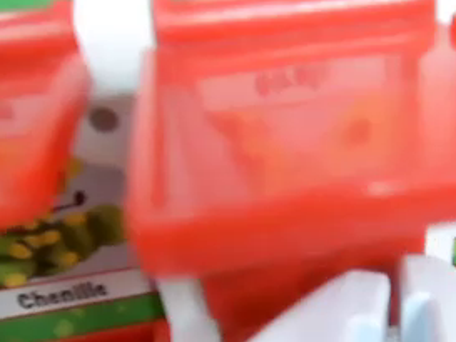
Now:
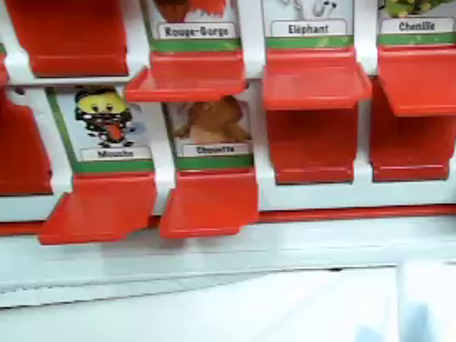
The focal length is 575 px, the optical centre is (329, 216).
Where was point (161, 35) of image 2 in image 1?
out of view
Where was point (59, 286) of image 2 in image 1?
out of view
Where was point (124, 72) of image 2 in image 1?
out of view
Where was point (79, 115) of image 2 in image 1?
out of view
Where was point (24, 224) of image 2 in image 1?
out of view
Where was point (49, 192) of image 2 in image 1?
out of view
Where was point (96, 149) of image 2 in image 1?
out of view
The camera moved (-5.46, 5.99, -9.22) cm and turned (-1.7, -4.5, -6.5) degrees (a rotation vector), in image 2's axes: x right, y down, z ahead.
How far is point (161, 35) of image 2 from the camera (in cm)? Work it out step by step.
Match in image 1: out of view, so can't triangulate
Depth by eye ~ 16.5 cm
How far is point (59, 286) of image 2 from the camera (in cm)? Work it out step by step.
Match in image 1: out of view, so can't triangulate
Depth by eye ~ 20.4 cm
